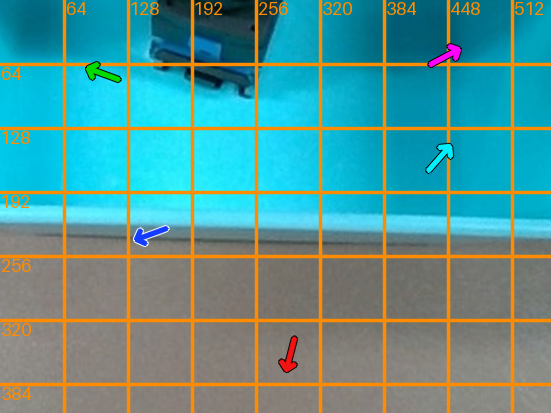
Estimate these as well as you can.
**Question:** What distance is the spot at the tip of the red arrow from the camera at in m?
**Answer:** 0.20 m

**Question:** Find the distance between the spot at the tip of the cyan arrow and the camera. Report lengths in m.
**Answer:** 0.22 m

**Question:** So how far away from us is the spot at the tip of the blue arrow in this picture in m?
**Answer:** 0.20 m

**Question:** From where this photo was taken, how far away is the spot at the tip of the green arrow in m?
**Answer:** 0.21 m

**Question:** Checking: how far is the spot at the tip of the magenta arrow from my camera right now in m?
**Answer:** 0.22 m

